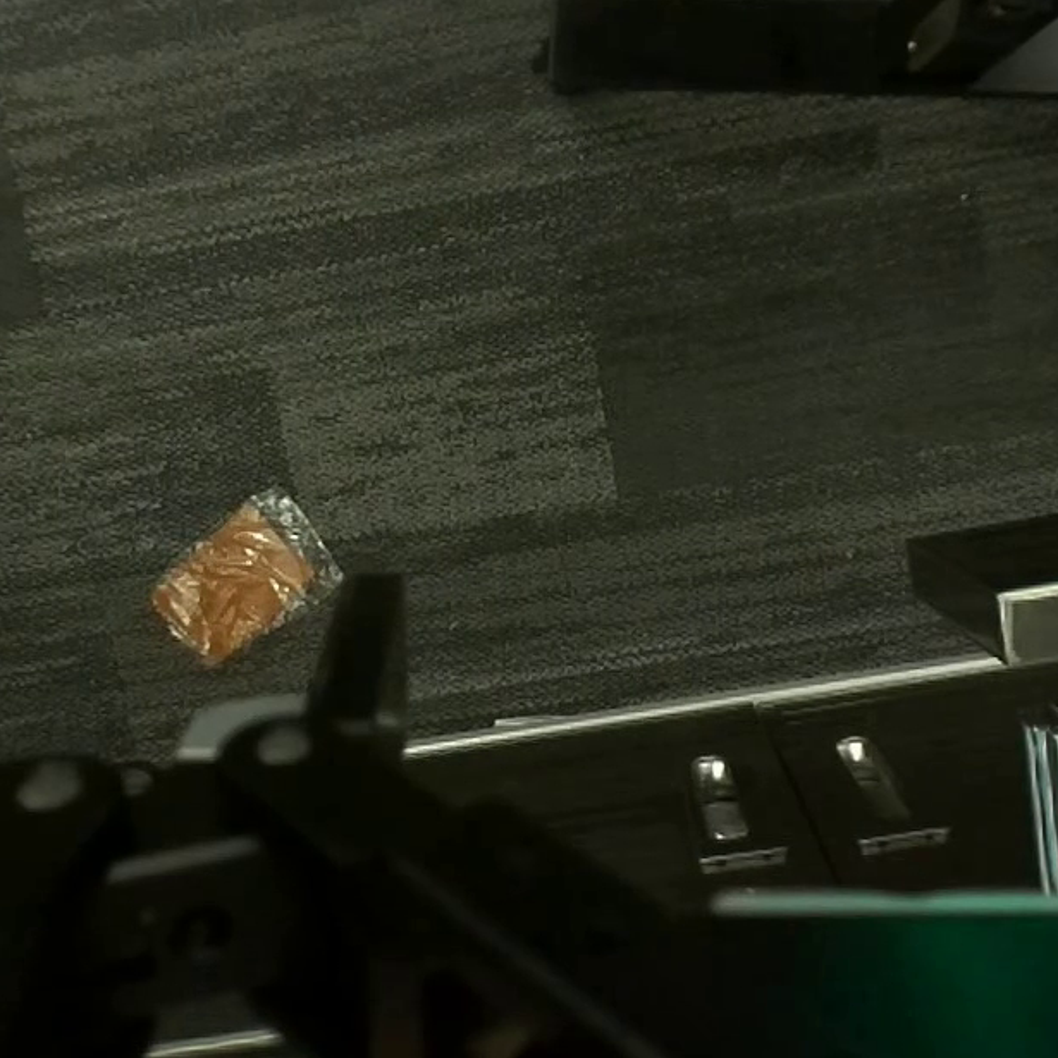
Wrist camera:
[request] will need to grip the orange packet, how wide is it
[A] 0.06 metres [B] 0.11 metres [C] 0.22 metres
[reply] [B] 0.11 metres
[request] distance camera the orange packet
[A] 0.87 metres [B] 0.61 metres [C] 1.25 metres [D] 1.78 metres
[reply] [C] 1.25 metres
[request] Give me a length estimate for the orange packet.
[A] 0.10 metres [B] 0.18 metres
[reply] [B] 0.18 metres
